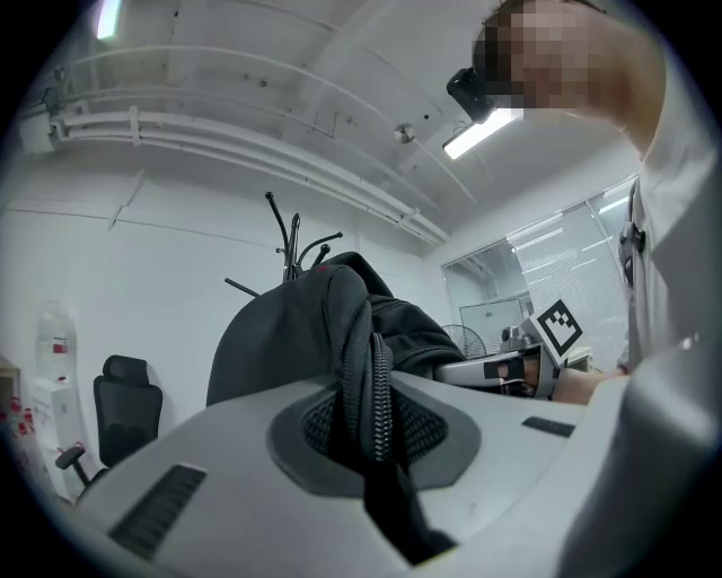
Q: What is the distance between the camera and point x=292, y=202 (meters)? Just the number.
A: 1.70
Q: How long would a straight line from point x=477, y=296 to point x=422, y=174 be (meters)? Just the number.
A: 2.11
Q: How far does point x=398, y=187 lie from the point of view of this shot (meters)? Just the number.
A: 2.39
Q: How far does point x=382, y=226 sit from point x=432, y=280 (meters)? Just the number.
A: 1.17
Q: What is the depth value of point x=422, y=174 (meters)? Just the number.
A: 2.31
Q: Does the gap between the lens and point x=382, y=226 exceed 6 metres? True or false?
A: false
